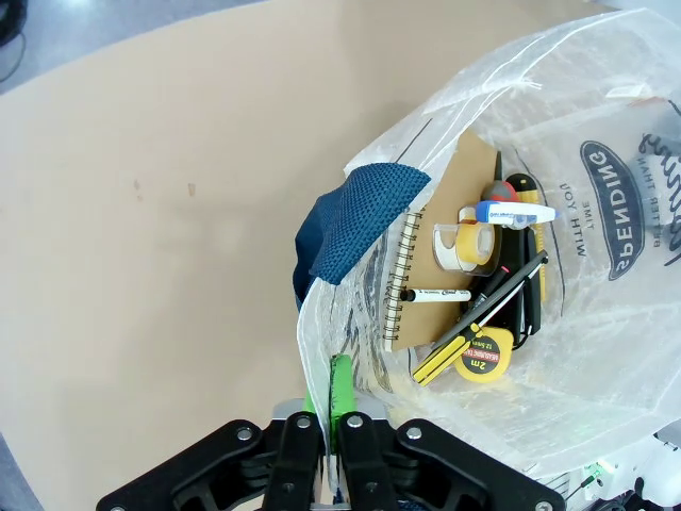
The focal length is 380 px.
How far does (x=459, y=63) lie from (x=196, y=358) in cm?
43.7

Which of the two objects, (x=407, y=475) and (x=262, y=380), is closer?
(x=407, y=475)

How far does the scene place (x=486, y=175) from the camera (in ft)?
0.813

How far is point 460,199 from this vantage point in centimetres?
23.2

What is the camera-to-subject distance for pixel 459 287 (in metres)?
0.251

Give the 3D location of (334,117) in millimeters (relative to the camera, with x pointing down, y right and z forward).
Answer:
(-164, -14, 374)

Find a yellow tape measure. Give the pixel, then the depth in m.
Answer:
[481,361], 0.267 m

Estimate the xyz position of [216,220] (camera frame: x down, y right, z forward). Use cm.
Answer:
(-5.6, -13.2, 36.6)

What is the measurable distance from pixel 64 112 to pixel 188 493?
1.465 feet

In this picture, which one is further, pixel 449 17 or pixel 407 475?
pixel 449 17

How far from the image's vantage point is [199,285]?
1.210ft

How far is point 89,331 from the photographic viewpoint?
35.2 centimetres

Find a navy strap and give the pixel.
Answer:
(356,218)

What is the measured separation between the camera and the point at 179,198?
14.10 inches

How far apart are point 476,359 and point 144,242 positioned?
1.083ft

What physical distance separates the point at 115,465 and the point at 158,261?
0.258 m

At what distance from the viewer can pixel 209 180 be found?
361mm

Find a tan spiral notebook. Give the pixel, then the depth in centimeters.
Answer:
(431, 226), 21.8 centimeters

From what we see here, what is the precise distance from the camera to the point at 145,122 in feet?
1.130
